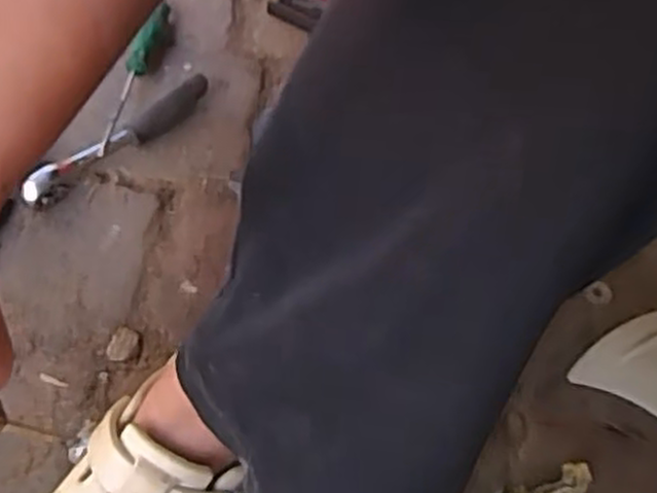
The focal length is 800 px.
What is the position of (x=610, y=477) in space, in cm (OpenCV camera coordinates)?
(16.8, 14.1, 49.9)

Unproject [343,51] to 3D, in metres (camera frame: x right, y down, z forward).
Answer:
(0.002, -0.043, 0.194)

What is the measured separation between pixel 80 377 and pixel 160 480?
0.501 feet

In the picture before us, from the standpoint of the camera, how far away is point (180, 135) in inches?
22.73

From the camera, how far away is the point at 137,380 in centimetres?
49.2

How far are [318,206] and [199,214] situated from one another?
338 mm

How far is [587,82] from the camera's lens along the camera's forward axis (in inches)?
5.47

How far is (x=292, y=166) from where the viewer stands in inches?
9.22

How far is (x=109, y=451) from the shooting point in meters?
0.38

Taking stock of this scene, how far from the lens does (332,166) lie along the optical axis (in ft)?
0.70

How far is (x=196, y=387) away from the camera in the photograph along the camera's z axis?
33.7 cm

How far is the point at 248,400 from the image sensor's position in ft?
0.96

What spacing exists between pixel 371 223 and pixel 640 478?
368 millimetres

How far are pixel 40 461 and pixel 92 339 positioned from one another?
0.282 feet

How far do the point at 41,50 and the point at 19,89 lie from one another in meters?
0.01

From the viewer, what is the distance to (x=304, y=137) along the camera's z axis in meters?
0.22

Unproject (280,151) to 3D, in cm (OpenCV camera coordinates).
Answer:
(-1.5, -2.7, 24.0)
